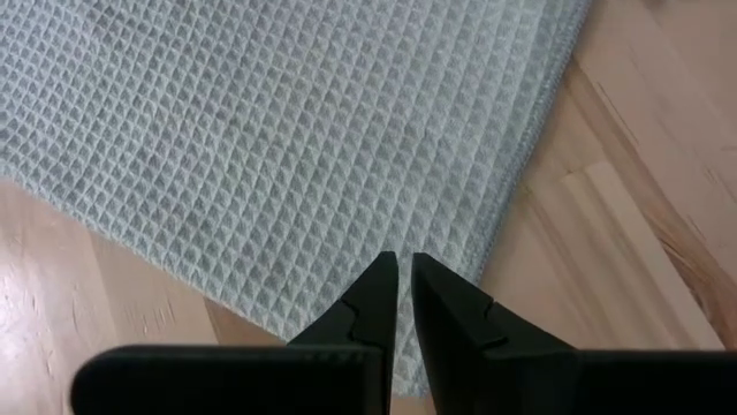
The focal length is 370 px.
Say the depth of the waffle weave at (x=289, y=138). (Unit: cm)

17.1

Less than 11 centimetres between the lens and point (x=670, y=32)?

No.

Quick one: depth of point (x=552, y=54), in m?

0.155

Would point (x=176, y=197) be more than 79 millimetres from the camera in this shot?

Yes.

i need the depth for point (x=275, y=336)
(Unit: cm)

15.5

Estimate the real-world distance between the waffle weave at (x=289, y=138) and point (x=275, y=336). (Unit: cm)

8.7

